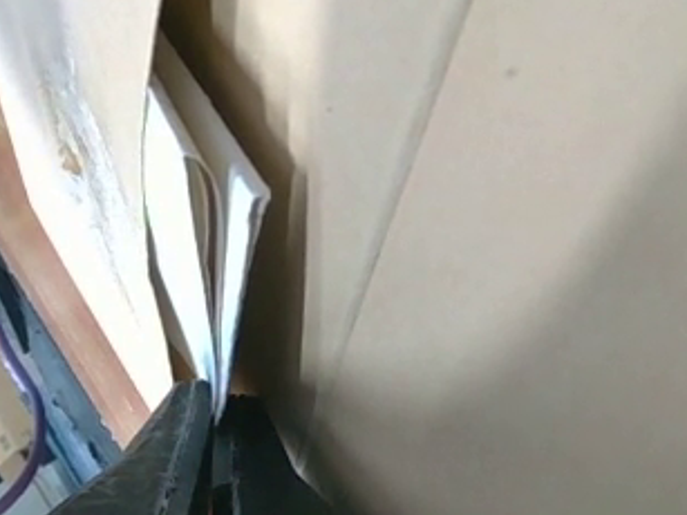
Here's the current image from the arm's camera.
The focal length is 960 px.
Operator: Assess if the point at <189, 238> is at a larger distance from the camera than the point at <609, 157>. Reply YES or NO.
Robot: YES
Operator: Distance of the point at <218, 21> from the lens? Round it. Don't use digits.
Robot: eleven centimetres
Operator: Work out how far the point at <497, 92> is from the camera's viewpoint. Round it. Don't use digits.
Robot: eight centimetres
Operator: Please report the distance between the lens and the point at <515, 330>. Round it. Don't use digits.
Robot: nine centimetres
Operator: What's the distance from my viewpoint to the point at <372, 278>? Round it. Don't use digits.
Robot: eleven centimetres
